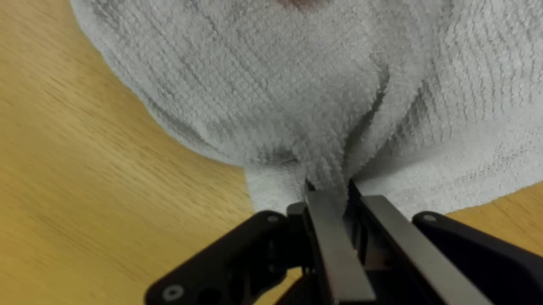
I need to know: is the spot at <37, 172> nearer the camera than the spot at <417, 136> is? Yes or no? no
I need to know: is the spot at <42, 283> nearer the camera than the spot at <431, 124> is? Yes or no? no
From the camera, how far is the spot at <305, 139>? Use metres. 0.153
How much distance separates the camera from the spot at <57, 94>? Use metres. 0.172
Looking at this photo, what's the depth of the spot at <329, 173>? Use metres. 0.151
